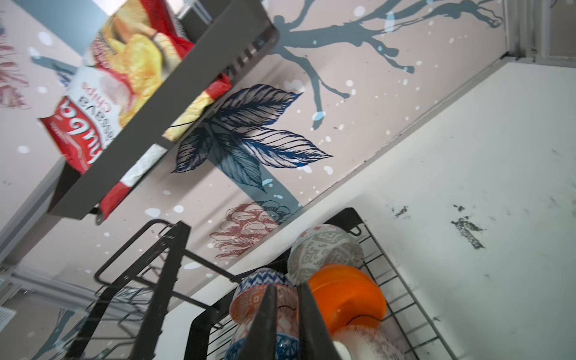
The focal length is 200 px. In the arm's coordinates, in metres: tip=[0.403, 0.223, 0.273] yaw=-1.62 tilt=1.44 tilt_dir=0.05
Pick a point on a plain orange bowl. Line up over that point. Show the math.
Plain orange bowl: at (349, 296)
Where the gripper would land: below the picture
Offset right in the picture ≈ -0.030 m
Offset up in the picture ≈ 0.070 m
Picture right, in the arm's axes = (cos(yaw), sin(yaw)) = (cos(-1.62), sin(-1.62)) = (-0.049, -0.999)
Picture up, in the arm's axes = (-sin(yaw), cos(yaw)) = (0.999, -0.049)
Move = offset right × picture right + offset up × picture up = -0.030 × (-0.049, -0.999) + 0.070 × (0.999, -0.049) = (0.071, 0.027) m
New position = tip + move = (0.403, 0.223) + (0.071, 0.027) = (0.474, 0.250) m
Distance to move = √(0.071² + 0.027²) = 0.076 m
Already lined up (within 0.02 m)? 0.076 ≥ 0.02, so no
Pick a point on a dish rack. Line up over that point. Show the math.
Dish rack: at (403, 305)
Where the gripper would land: below the picture
Offset right in the picture ≈ 0.011 m
Offset up in the picture ≈ 0.080 m
Picture right, in the arm's axes = (cos(yaw), sin(yaw)) = (cos(-1.62), sin(-1.62)) = (-0.049, -0.999)
Picture up, in the arm's axes = (-sin(yaw), cos(yaw)) = (0.999, -0.049)
Move = offset right × picture right + offset up × picture up = 0.011 × (-0.049, -0.999) + 0.080 × (0.999, -0.049) = (0.079, -0.015) m
New position = tip + move = (0.403, 0.223) + (0.079, -0.015) = (0.482, 0.208) m
Distance to move = √(0.079² + (-0.015)²) = 0.080 m
Already lined up (within 0.02 m)? 0.080 ≥ 0.02, so no
